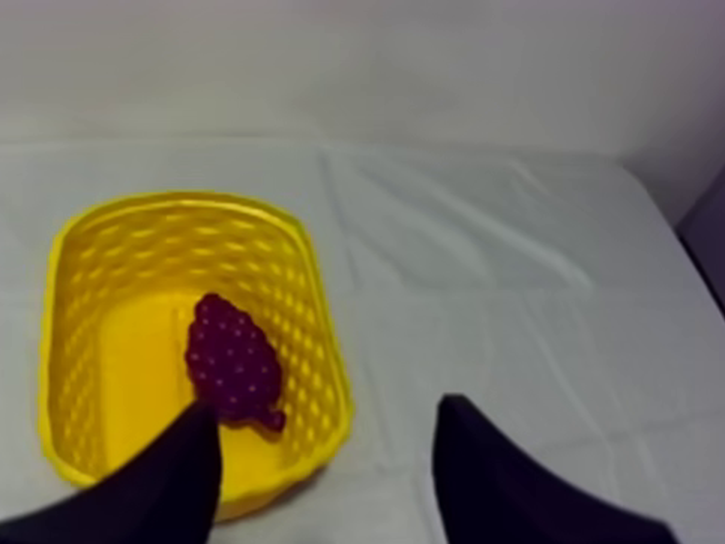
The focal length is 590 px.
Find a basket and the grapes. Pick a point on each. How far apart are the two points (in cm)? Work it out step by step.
Basket: at (101, 301), depth ≈ 40.7 cm
Grapes: at (230, 361), depth ≈ 38.7 cm
Difference across the image ≈ 11.2 cm
Depth difference = 40.7 - 38.7 = 2.0 cm
Straight-line distance = √(difference across the image² + depth difference²) = √(11.2² + 2.0²) = 11.4 cm
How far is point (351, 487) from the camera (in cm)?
40.6
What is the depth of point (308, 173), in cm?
58.8
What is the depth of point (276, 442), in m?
0.405
